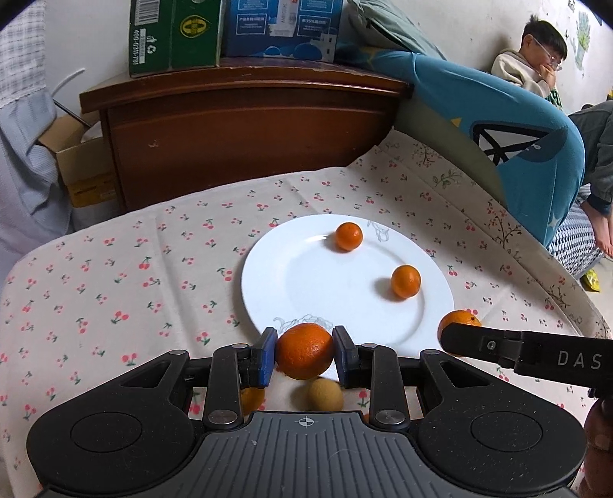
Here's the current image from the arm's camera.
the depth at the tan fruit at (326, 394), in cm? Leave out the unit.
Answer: 17.6
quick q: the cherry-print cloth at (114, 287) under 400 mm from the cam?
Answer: yes
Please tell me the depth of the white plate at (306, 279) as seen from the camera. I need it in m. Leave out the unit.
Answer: 0.270
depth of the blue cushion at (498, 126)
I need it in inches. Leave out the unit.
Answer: 10.6
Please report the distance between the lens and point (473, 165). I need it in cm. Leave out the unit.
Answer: 32.1
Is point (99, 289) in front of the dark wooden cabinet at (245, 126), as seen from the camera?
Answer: yes
